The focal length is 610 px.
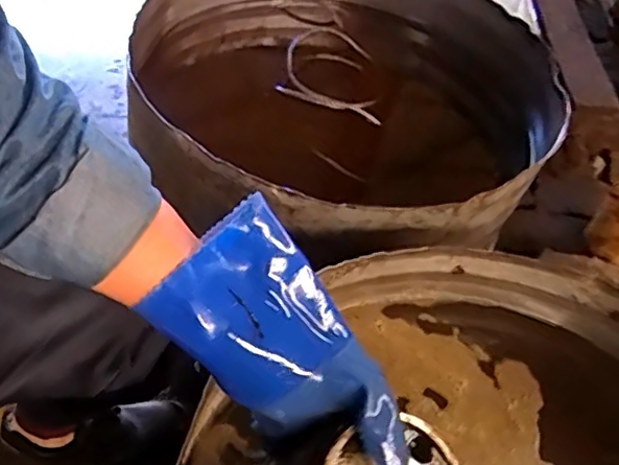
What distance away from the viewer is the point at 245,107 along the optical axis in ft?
3.43

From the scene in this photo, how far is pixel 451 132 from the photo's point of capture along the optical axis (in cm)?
99.7

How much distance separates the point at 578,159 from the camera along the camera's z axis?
3.737ft

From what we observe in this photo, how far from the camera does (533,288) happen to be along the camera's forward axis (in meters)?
0.62

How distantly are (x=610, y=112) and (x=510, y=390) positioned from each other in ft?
2.37

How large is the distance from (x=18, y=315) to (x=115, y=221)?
10.3 centimetres

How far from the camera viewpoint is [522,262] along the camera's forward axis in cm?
60.3

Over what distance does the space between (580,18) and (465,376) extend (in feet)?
3.21

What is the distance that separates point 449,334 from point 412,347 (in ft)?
0.13

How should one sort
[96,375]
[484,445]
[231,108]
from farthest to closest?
[231,108], [484,445], [96,375]

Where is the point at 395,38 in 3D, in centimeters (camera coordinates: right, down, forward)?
(12.5, -29.6, 103.9)

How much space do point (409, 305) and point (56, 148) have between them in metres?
0.40

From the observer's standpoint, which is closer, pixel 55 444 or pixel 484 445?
pixel 484 445

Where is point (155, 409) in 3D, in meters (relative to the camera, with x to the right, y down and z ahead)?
(-0.198, 0.226, 0.735)

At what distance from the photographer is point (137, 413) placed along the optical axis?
0.72 meters

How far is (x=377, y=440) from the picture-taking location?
37.8 cm

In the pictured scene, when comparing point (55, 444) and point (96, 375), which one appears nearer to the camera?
point (96, 375)

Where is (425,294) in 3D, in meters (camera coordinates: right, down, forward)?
(0.115, 0.066, 0.644)

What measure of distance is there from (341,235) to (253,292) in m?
0.27

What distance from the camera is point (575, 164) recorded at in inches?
44.83

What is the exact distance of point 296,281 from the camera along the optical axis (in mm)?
391

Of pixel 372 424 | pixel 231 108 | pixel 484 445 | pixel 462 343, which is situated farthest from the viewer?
pixel 231 108

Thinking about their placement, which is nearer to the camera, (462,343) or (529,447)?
(529,447)
